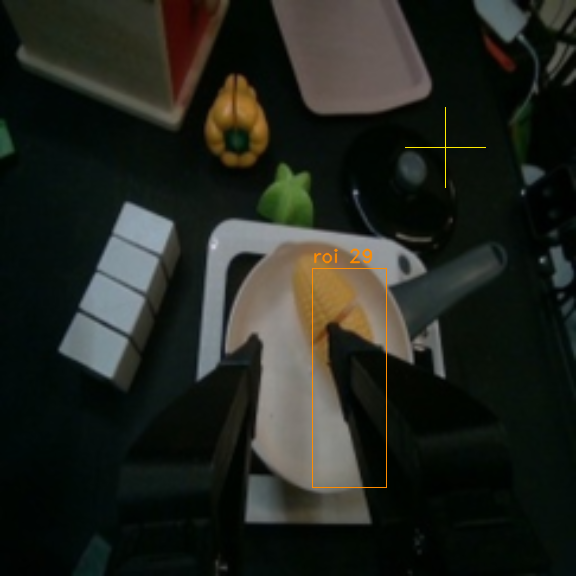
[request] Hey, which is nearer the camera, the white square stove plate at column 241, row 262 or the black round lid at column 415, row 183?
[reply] The white square stove plate
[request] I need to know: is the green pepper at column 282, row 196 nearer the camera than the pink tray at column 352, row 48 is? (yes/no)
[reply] Yes
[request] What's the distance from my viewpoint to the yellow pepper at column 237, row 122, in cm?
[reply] Approximately 27.9cm
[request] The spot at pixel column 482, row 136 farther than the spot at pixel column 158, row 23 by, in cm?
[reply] Approximately 12.1cm
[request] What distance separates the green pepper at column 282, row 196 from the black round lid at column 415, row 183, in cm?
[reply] Approximately 11.8cm
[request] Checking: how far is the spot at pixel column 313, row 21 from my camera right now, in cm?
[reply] Approximately 36.7cm
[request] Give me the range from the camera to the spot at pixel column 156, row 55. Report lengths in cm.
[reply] Approximately 25.8cm
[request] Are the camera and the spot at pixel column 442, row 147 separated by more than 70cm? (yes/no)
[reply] No
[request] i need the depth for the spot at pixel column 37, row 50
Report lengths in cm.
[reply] Approximately 28.5cm
